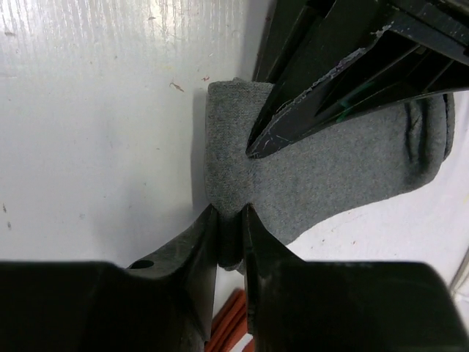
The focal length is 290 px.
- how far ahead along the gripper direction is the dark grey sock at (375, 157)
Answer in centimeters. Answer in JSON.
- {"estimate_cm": 5.1}
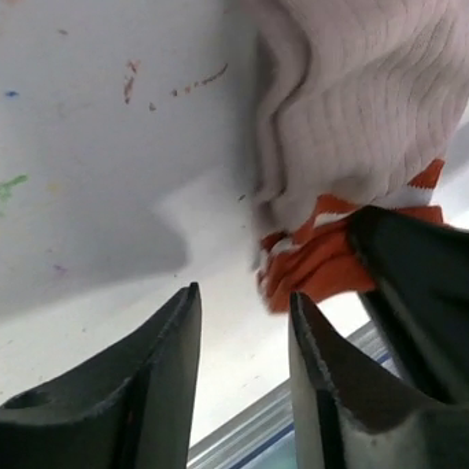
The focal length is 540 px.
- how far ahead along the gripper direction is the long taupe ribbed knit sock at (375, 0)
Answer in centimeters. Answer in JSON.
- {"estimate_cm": 2.5}
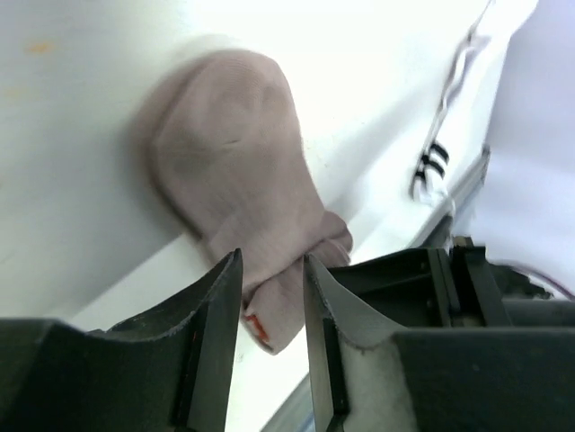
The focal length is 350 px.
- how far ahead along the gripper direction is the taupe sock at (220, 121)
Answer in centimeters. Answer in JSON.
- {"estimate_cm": 4.9}
